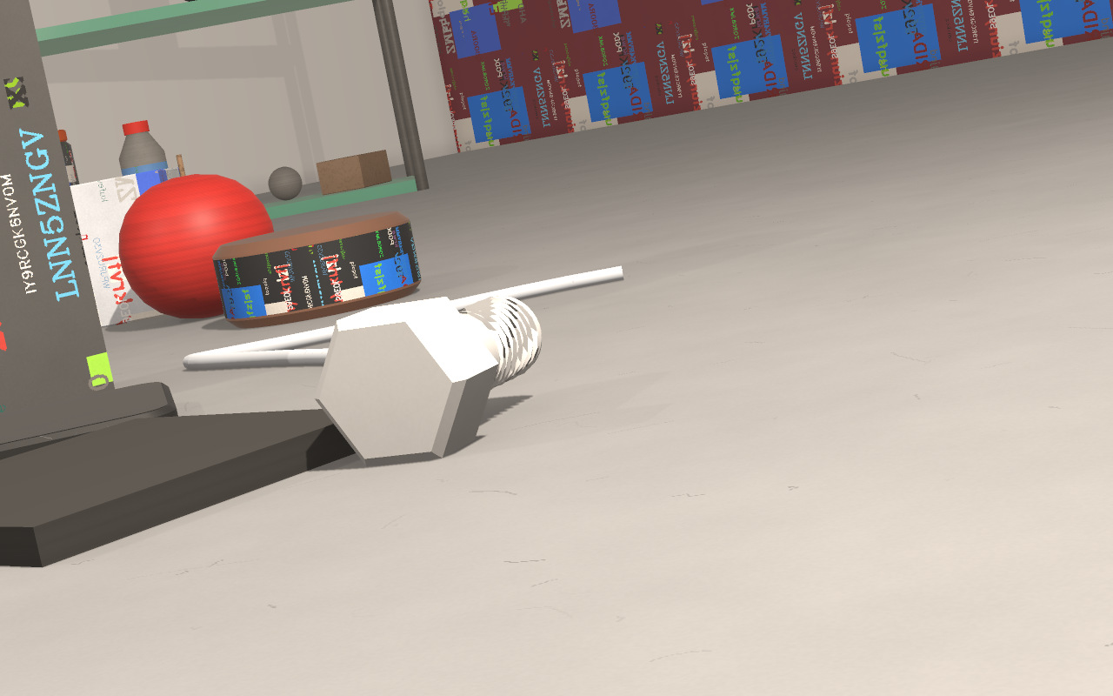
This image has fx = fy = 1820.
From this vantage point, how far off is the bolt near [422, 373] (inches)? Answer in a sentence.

Its depth is about 14.6 inches.

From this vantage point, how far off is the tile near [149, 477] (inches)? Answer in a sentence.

Its depth is about 14.6 inches.

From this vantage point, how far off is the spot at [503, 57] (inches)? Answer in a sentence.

Its depth is about 178.5 inches.

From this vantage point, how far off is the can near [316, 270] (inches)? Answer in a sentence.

Its depth is about 29.1 inches.

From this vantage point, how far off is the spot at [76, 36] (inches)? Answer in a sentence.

Its depth is about 84.1 inches.

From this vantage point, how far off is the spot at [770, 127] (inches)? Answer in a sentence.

Its depth is about 80.5 inches.

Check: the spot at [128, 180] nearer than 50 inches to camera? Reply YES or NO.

YES

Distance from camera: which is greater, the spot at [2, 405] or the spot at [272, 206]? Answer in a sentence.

My answer is the spot at [272, 206].

